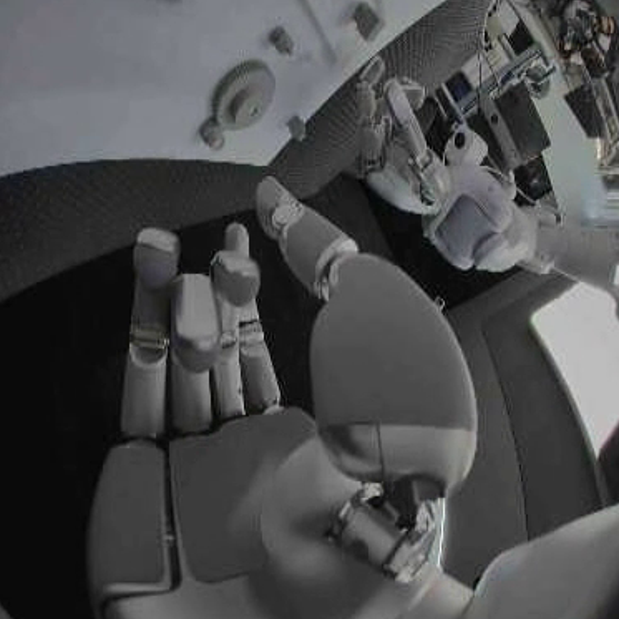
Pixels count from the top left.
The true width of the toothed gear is 2.2 inches.
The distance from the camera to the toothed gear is 6.1 inches.
